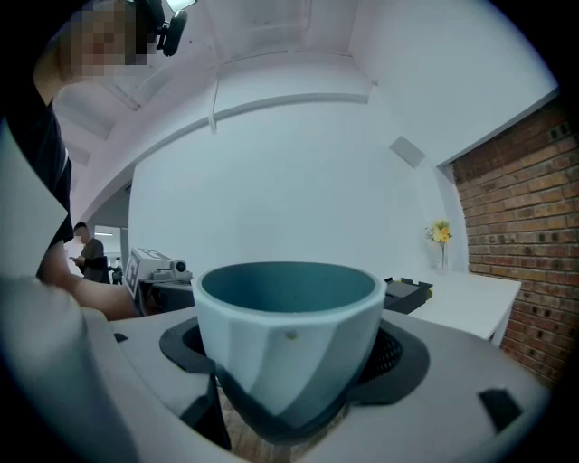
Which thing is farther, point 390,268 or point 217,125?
point 217,125

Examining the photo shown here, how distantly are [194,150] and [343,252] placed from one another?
1160mm

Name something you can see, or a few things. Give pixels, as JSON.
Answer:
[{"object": "cup", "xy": [288, 335]}]

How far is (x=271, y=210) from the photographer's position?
70.3 centimetres

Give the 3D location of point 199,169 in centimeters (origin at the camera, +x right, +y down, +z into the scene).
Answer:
(-58.4, -40.8, 74.4)

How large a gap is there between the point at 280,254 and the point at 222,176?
571 millimetres

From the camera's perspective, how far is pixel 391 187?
2.228 feet

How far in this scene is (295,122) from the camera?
2.394 feet

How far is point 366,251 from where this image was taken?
0.67m

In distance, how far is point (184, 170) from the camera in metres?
0.75

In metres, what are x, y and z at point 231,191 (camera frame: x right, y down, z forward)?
(-0.332, -0.235, 0.721)

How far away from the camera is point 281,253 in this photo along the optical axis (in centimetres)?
68.7

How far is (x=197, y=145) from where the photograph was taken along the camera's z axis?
759 millimetres

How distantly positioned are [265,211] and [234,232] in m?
0.20

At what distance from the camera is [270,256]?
27.08 inches

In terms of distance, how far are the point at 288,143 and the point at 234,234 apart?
609 millimetres

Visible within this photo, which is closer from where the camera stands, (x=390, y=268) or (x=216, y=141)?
(x=390, y=268)
